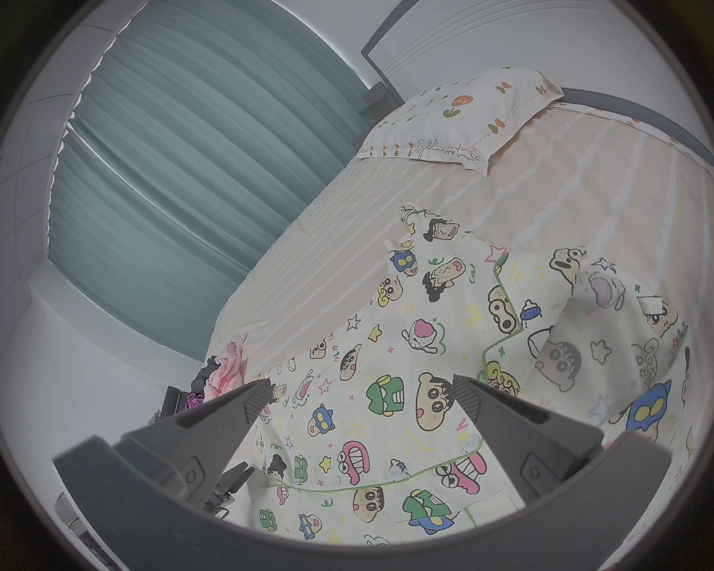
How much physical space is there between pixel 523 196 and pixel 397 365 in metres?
0.289

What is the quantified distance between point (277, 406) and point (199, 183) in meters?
1.532

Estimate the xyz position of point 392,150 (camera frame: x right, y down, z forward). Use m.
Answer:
(0.121, -0.463, 0.574)

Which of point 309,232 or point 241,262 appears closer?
point 309,232

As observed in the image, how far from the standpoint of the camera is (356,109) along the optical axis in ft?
3.531

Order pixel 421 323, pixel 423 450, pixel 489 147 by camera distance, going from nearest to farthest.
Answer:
1. pixel 423 450
2. pixel 421 323
3. pixel 489 147

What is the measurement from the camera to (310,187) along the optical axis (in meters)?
1.290

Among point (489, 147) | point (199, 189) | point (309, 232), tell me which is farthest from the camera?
point (199, 189)

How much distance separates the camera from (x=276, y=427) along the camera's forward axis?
0.286 m

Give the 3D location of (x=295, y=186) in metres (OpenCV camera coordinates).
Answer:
(-0.444, -0.713, 1.252)

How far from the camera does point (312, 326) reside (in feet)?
1.251

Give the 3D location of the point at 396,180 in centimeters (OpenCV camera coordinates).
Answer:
(10.8, -28.3, 47.4)

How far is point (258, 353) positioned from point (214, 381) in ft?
0.541

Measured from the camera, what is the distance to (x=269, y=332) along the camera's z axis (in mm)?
510

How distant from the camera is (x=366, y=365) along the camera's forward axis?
0.241m

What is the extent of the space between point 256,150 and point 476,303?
149.2 centimetres

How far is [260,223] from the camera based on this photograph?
4.354ft

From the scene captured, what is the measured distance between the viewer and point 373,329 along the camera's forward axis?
0.866 ft

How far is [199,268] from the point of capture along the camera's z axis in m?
1.352

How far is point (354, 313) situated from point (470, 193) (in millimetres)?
282

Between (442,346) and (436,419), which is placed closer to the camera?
(436,419)

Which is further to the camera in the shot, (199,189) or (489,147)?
(199,189)

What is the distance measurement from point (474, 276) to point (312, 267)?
0.434 metres
